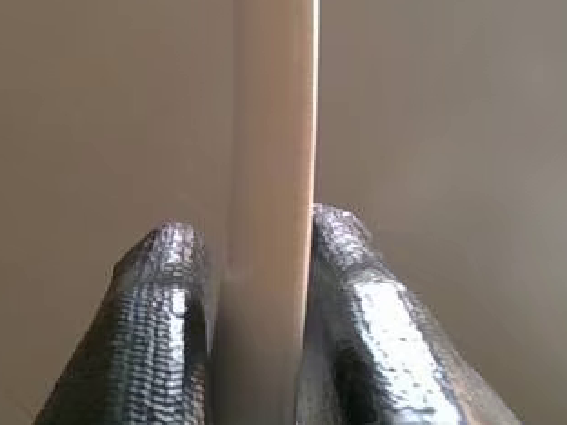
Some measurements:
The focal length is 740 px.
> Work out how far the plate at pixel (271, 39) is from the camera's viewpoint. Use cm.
The camera sees the plate at pixel (271, 39) at a depth of 7.6 centimeters.
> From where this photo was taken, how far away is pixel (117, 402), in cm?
The depth at pixel (117, 402) is 6.1 centimeters.
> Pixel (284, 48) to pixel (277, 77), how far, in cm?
The distance from pixel (284, 48) to pixel (277, 77) is 0.3 centimeters.
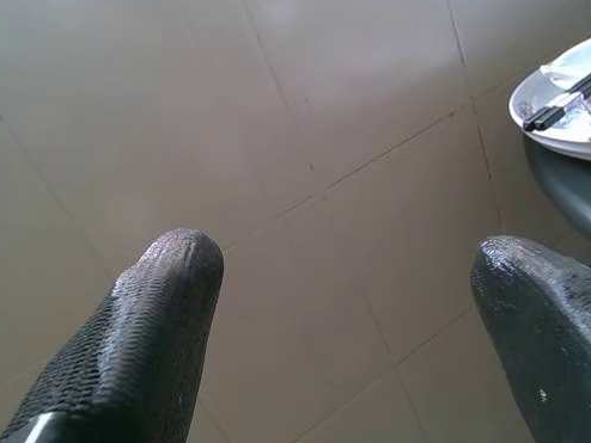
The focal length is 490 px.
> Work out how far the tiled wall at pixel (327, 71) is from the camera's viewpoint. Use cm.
The camera sees the tiled wall at pixel (327, 71) at a depth of 42.7 centimeters.
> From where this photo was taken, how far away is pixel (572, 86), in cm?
The depth at pixel (572, 86) is 34.1 centimeters.
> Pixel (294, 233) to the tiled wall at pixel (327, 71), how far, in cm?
The distance from pixel (294, 233) to the tiled wall at pixel (327, 71) is 15.3 centimeters.
